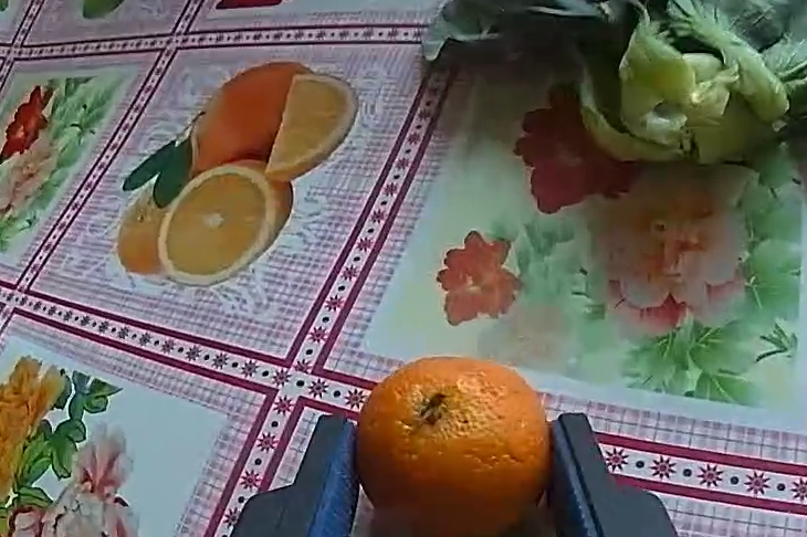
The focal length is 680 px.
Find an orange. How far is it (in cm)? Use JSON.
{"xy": [451, 435], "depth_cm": 10.6}
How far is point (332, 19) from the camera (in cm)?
23.0
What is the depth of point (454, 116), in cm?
19.3
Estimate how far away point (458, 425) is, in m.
0.107
